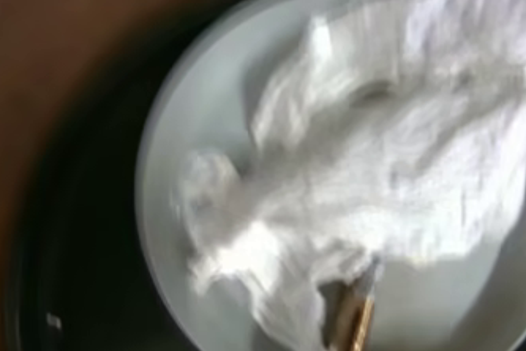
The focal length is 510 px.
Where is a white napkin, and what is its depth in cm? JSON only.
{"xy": [400, 113], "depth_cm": 19.0}
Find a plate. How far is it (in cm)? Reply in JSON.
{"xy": [457, 313], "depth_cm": 22.6}
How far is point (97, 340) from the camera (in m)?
0.306
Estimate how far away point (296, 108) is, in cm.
22.9
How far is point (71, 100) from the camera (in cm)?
29.6
